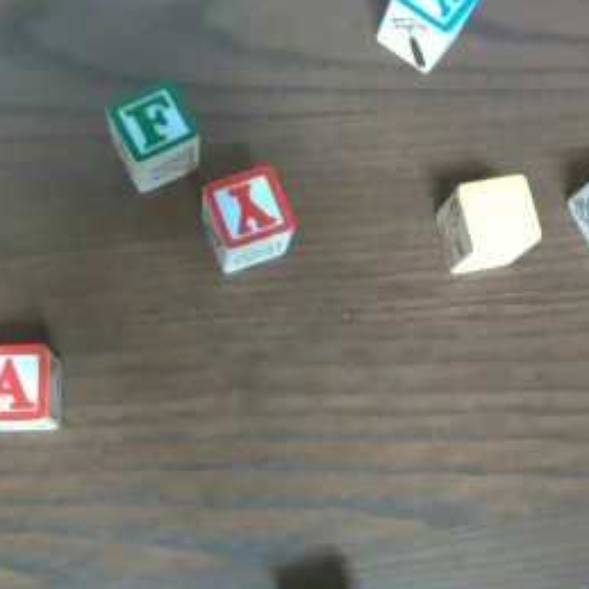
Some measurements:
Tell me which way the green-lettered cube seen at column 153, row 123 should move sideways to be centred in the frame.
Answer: Right
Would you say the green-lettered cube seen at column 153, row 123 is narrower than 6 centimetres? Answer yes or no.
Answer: Yes
